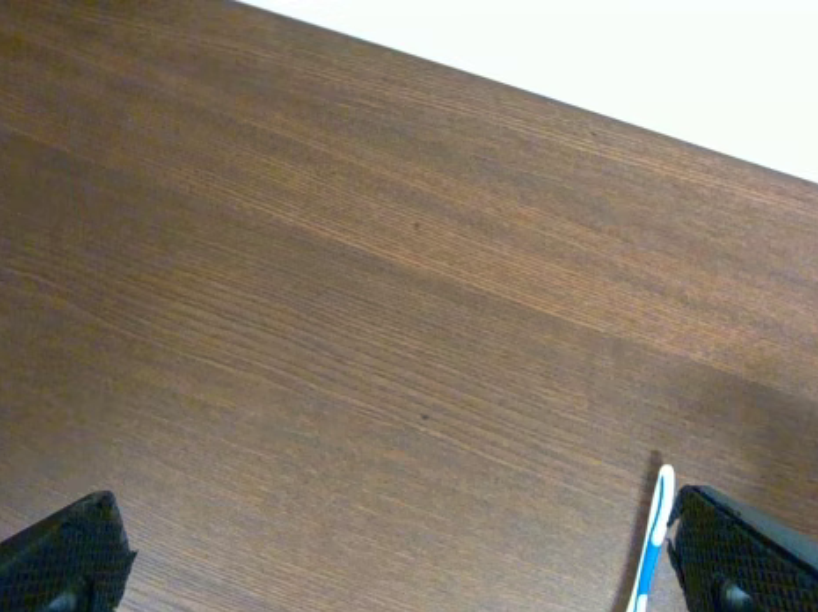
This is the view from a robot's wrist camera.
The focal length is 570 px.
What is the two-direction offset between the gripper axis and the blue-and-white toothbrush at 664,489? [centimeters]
16.4 centimeters right / 18.6 centimeters down
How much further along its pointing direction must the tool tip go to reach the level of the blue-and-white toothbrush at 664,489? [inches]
8.2 inches
